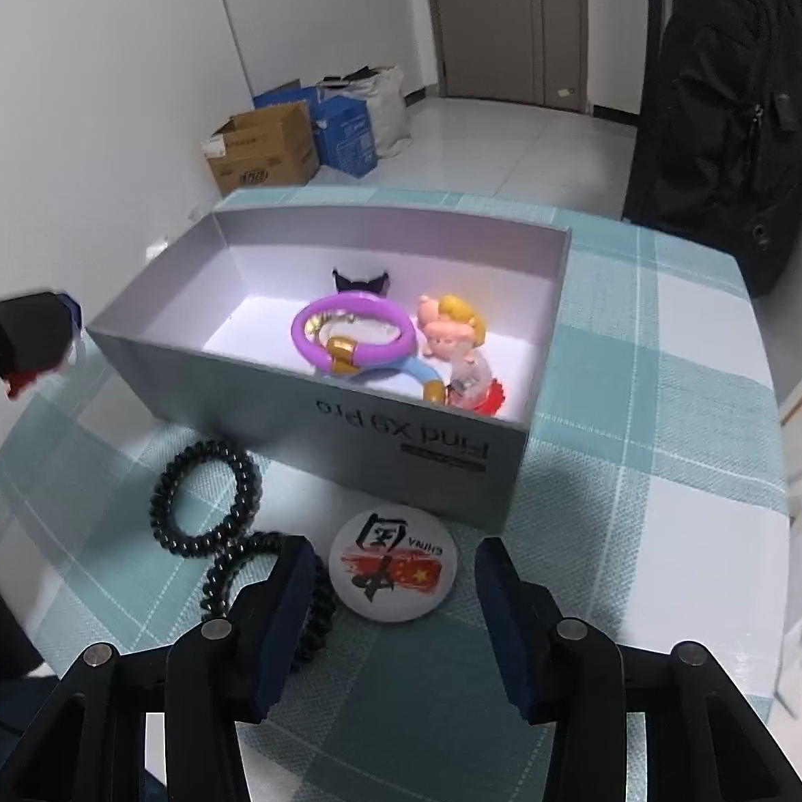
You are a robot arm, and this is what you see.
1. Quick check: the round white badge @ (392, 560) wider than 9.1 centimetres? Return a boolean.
false
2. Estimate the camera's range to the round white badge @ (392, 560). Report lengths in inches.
5.2 inches.
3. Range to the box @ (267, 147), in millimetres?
The depth is 854 millimetres.
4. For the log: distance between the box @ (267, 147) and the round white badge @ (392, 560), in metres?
About 1.116 metres apart.
